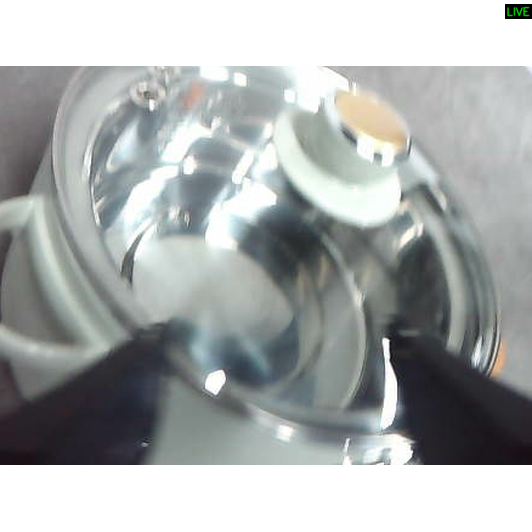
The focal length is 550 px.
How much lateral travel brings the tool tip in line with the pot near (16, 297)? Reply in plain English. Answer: Around 4.7 inches left.
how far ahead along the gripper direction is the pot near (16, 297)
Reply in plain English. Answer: Approximately 4.3 inches.
